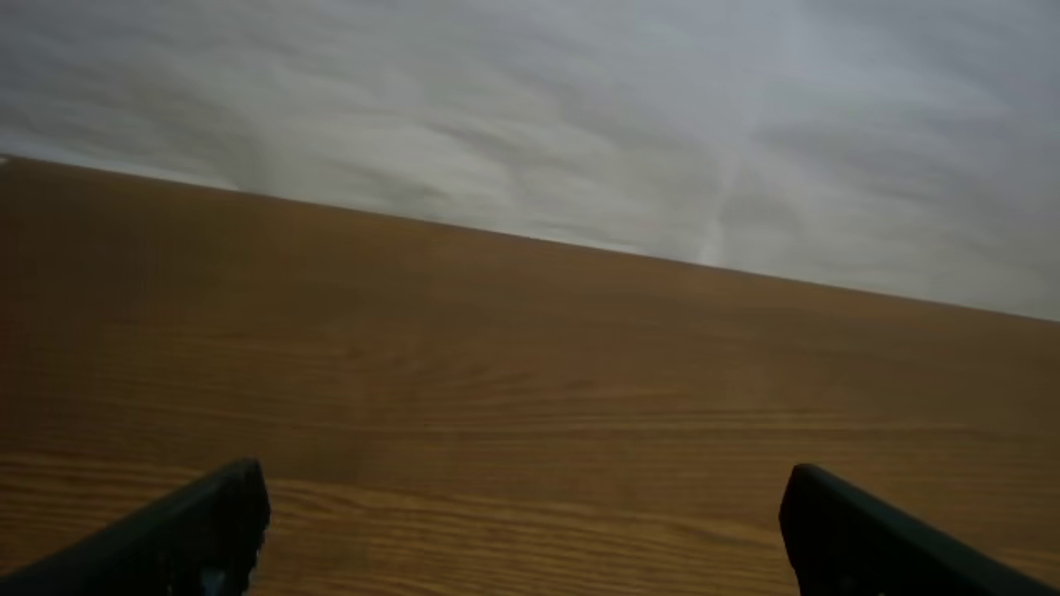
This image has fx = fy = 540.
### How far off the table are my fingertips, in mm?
176

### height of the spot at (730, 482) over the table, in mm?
0

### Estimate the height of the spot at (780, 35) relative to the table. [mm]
262

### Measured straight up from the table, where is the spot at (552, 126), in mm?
133

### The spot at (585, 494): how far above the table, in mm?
0

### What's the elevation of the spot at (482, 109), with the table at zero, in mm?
138

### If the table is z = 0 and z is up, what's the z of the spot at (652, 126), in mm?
152

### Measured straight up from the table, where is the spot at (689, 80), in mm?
204

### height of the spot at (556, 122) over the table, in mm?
138

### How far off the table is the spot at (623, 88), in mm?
184

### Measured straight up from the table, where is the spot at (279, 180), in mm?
22

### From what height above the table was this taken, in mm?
254

